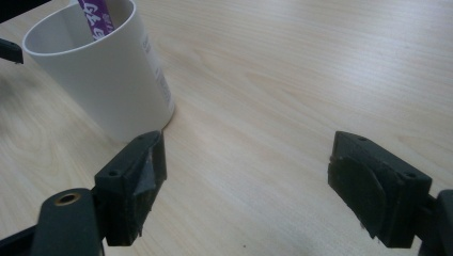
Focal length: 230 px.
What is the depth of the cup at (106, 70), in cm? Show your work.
True size: about 6.8 cm
Edge pixels: (63, 88), (153, 52)
Apparent size = sqrt((153 - 63)^2 + (88 - 52)^2) = 97 px
Depth = focal length * true size / apparent size = 230 * 6.8 / 97 = 16.1 cm
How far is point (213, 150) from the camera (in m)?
0.196
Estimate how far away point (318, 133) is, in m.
0.191
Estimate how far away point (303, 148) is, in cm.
18.4
